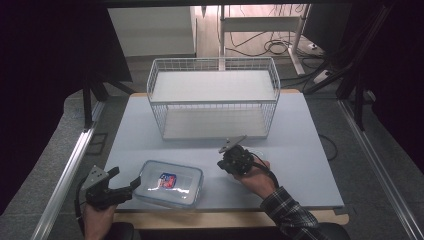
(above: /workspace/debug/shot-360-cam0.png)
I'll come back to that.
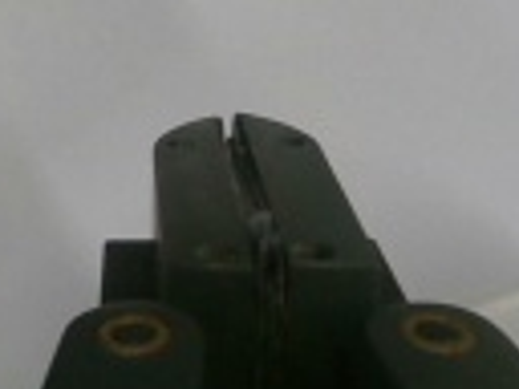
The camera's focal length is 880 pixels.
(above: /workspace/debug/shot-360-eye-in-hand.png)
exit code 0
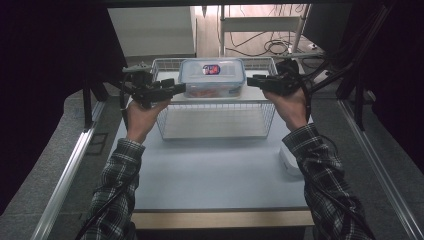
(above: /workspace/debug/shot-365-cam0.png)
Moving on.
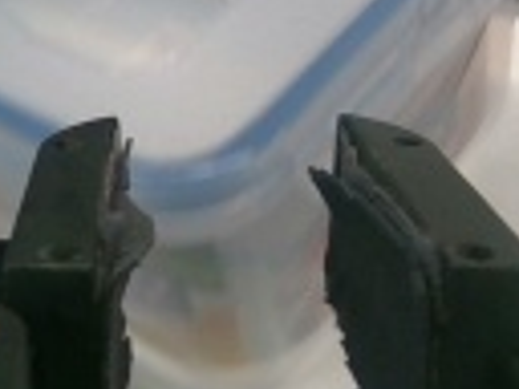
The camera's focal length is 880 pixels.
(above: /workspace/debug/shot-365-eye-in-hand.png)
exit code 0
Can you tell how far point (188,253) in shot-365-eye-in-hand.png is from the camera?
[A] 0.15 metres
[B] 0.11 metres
[A]
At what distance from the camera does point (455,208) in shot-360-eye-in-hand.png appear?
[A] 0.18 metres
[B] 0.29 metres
[A]
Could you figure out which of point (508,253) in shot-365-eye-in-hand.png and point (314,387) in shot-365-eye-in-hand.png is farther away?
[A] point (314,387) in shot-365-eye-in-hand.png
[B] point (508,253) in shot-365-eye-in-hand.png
[A]
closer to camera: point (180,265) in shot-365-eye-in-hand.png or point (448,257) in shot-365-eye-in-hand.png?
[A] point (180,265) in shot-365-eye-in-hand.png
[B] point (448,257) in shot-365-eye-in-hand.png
[B]
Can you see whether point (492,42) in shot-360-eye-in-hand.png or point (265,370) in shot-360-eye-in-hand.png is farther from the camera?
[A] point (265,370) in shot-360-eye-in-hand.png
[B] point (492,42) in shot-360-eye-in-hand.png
[B]
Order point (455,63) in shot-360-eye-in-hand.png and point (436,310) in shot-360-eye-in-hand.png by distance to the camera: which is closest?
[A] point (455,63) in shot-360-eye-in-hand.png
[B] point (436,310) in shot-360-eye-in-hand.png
[B]
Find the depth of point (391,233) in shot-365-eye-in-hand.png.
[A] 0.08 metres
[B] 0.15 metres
[A]
